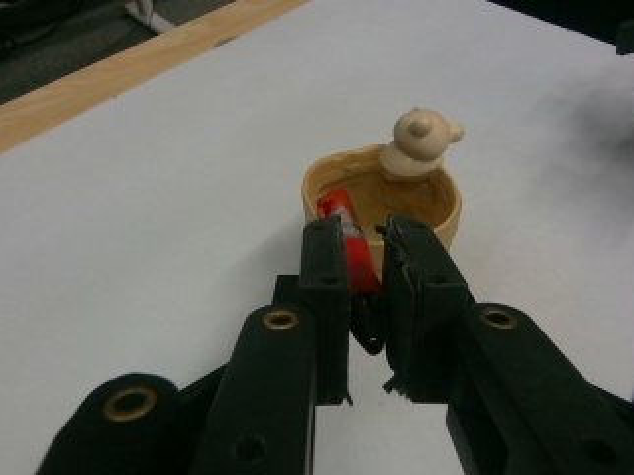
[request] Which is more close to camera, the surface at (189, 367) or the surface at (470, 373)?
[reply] The surface at (470, 373).
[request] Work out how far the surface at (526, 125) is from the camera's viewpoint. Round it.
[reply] ~36 cm.
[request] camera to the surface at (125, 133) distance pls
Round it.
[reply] ~35 cm.
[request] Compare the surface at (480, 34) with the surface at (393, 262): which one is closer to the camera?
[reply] The surface at (393, 262).
